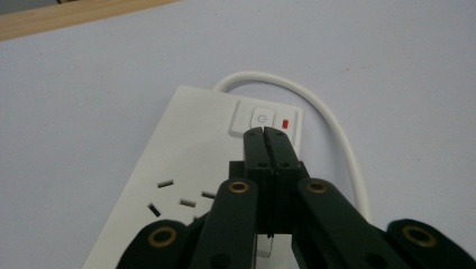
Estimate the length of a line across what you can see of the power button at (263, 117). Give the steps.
Real span: about 1.3 cm
Edge pixels: (252, 117), (273, 117)
Apparent span = 273 - 252 = 21 px
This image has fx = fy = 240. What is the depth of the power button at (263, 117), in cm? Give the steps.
Depth = focal length * real span / apparent span = 240 * 1.3 / 21 = 14.9 cm
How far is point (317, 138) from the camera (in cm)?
17.2
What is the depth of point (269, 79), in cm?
19.7
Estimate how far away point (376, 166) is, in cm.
16.1
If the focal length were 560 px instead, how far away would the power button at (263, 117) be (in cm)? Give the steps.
Depth = focal length * real span / apparent span = 560 * 1.3 / 21 = 34.7 cm
